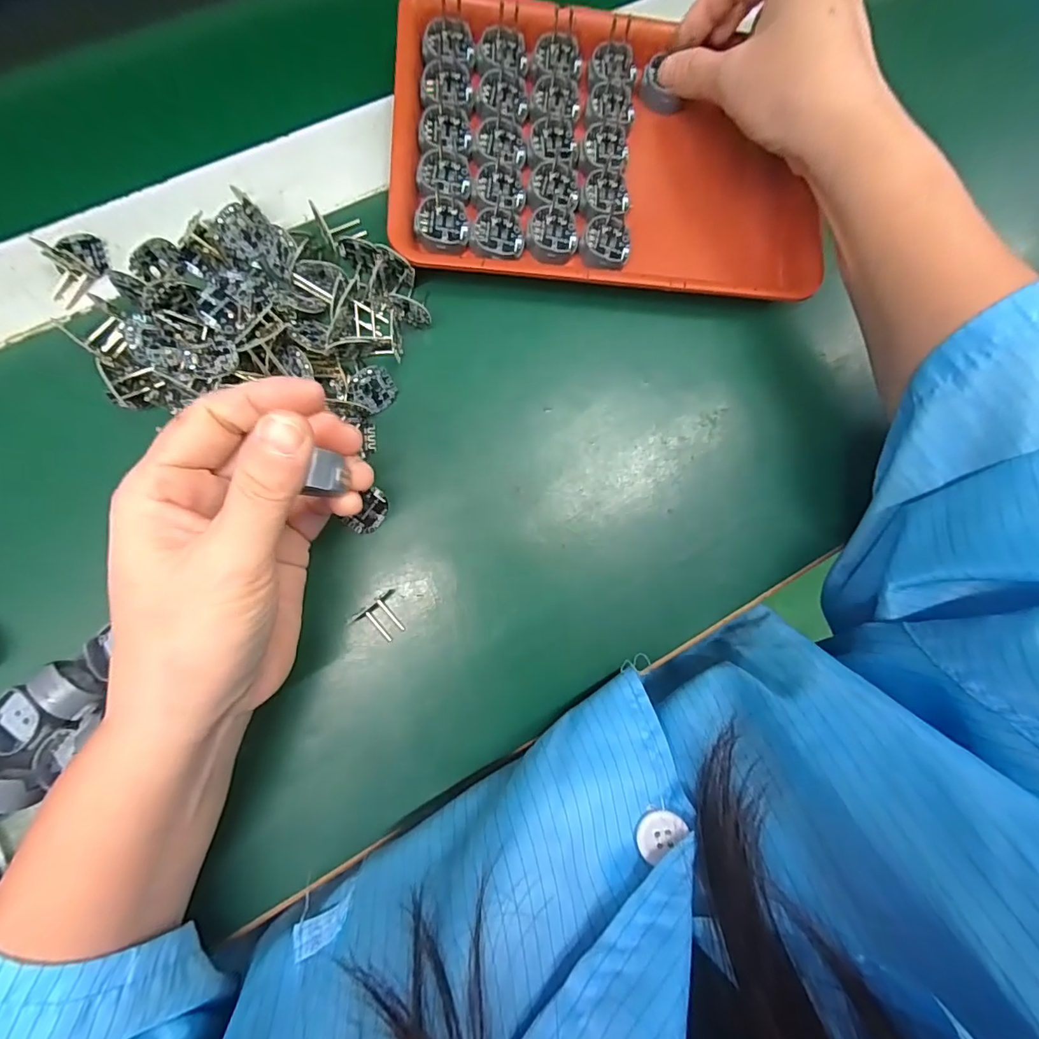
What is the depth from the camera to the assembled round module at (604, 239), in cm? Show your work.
Edges: (605, 215), (605, 269)
Physical size across the line of sight: about 3.0 cm
Apparent size = 269 - 215 = 54 px
Focal length: about 480 px
Distance from the camera = focal length * physical size / apparent size = 480 * 3.0 / 54 = 26.7 cm
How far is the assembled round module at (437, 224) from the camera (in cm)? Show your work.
Edges: (440, 194), (440, 252)
Physical size across the line of sight: about 3.1 cm
Apparent size = 252 - 194 = 58 px
Distance from the camera = focal length * physical size / apparent size = 480 * 3.1 / 58 = 25.7 cm
